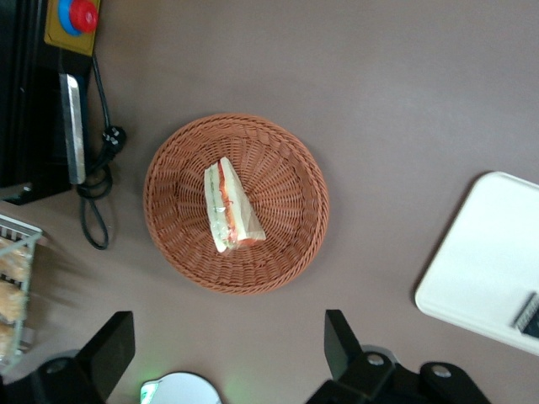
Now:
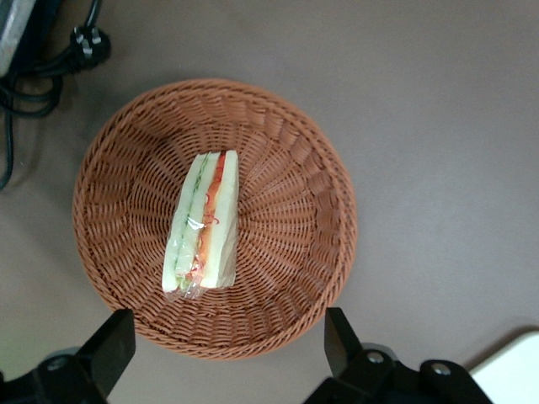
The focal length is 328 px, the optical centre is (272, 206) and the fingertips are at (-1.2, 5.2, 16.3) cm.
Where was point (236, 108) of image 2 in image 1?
[212, 131]
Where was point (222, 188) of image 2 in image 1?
[226, 182]
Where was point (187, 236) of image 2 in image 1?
[219, 218]
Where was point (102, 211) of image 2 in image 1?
[168, 231]
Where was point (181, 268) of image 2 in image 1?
[223, 235]
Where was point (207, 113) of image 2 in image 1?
[198, 142]
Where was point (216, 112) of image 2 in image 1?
[203, 139]
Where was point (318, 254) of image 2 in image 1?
[307, 194]
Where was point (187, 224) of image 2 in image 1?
[216, 211]
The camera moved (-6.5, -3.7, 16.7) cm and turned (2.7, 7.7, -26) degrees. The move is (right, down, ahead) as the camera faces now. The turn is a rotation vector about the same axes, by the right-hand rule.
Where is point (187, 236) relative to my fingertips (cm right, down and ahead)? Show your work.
Same point in image 1: (219, 218)
Lens distortion: small
Corrected for the turn = (219, 218) rotated by (-2.7, -7.7, 26) degrees = (171, 198)
Parallax in y = 198 - 236 = -38 px
Pixels from centre = 198 - 206 = -8 px
Depth = (focal length * move down - pixels from centre * move ahead) / parallax = (328 * (-3.7) - (-8) * 16.7) / (-38) = (-1213.6 - (-133.6)) / (-38) = -1080 / (-38) = 28.4 cm
Right of the camera = (x - centre x) * depth / focal length = (187 - 272) * 28.4 / 328 = -7.4 cm
Down from the camera = (y - centre y) * depth / focal length = (236 - 206) * 28.4 / 328 = 2.6 cm
Offset = (right, down, depth) - fingertips = (-7.4, 2.6, 28.4) - (-1.2, 5.2, 16.3) = (-6.2, -2.6, 12.1) cm
Is that point where the fingertips would close? no
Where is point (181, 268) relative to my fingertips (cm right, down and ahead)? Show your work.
Same point in image 1: (223, 235)
Lens distortion: small
Corrected for the turn = (223, 235) rotated by (-2.7, -7.7, 26) degrees = (166, 216)
Parallax in y = 216 - 268 = -52 px
Pixels from centre = 216 - 206 = 10 px
Depth = (focal length * move down - pixels from centre * move ahead) / parallax = (328 * (-3.7) - 10 * 16.7) / (-52) = (-1213.6 - 167) / (-52) = -1380.6 / (-52) = 26.5 cm
Right of the camera = (x - centre x) * depth / focal length = (181 - 272) * 26.5 / 328 = -7.4 cm
Down from the camera = (y - centre y) * depth / focal length = (268 - 206) * 26.5 / 328 = 5.0 cm
Offset = (right, down, depth) - fingertips = (-7.4, 5.0, 26.5) - (-1.2, 5.2, 16.3) = (-6.2, -0.2, 10.2) cm
Is that point where the fingertips would close? no
